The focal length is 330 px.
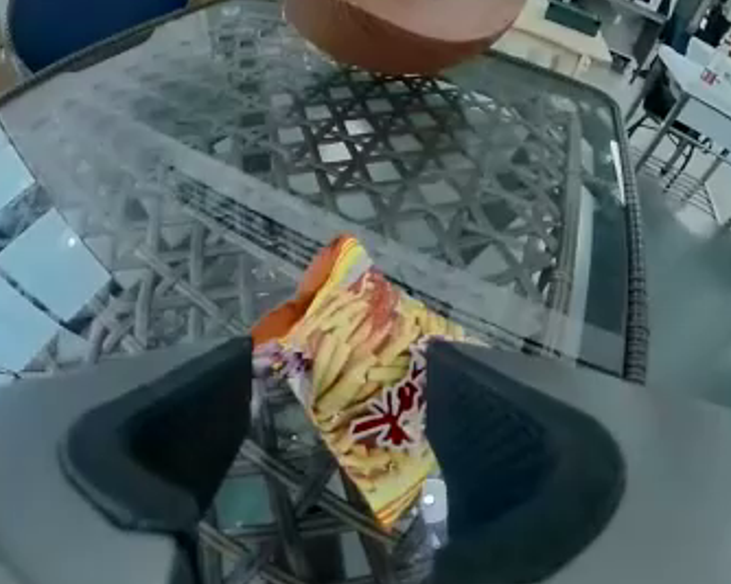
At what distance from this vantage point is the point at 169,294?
6.63 inches

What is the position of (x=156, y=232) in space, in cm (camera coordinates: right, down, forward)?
(-13.3, -3.1, 18.6)

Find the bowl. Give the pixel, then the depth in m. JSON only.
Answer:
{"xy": [392, 9], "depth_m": 0.285}

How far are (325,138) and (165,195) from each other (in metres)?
0.132

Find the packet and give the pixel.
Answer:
(360, 370)

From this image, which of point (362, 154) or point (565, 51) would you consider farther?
point (565, 51)

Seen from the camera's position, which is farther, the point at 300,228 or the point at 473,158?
the point at 473,158

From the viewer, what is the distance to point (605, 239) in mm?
216

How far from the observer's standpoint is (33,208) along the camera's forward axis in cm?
17.7

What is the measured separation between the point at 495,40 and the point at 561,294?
0.197 m

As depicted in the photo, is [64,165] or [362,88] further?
[362,88]

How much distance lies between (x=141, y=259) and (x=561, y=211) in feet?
0.953

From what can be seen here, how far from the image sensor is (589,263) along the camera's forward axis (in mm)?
206

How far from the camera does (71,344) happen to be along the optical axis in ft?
0.476

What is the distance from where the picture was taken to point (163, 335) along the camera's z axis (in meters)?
0.157

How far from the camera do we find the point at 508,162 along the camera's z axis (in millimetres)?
248

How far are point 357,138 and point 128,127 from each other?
0.700 ft

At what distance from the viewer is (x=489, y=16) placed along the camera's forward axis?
24.5 cm

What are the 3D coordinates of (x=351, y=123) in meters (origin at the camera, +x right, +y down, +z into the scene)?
(-0.011, -0.142, 0.255)
